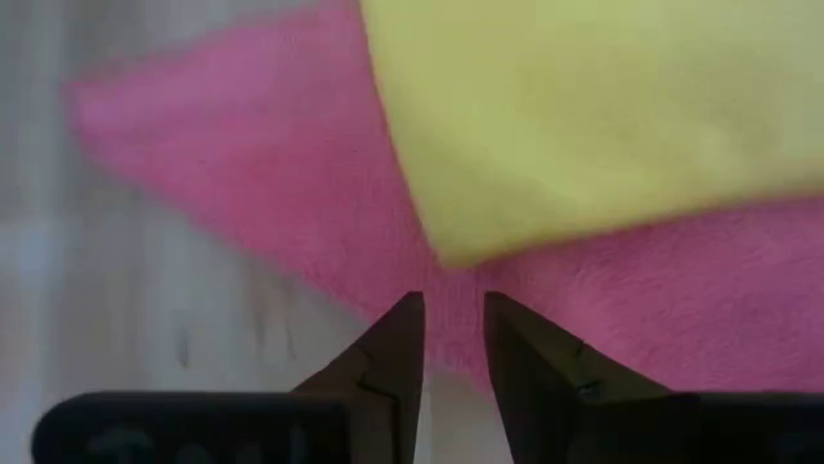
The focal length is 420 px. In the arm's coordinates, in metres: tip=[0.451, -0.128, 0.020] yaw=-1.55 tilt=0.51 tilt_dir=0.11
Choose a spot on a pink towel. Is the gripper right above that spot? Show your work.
Pink towel: at (238, 126)
Spot straight below the gripper: (449, 303)
Error right in the image ≈ -0.072 m
Error up in the image ≈ 0.060 m
Image right, in the arm's axes = (cos(yaw), sin(yaw)) = (cos(-1.55), sin(-1.55)) = (0.021, -1.000)
Image up, in the arm's axes = (-sin(yaw), cos(yaw)) = (1.000, 0.021)
Move = error right × image right + error up × image up = -0.072 × (0.021, -1.000) + 0.060 × (1.000, 0.021) = (0.058, 0.073) m
New position = tip + move = (0.451, -0.128) + (0.058, 0.073) = (0.509, -0.055) m
Distance to move = √(0.058² + 0.073²) = 0.093 m
Lined up (within 0.02 m)? 0.093 ≥ 0.02, so no
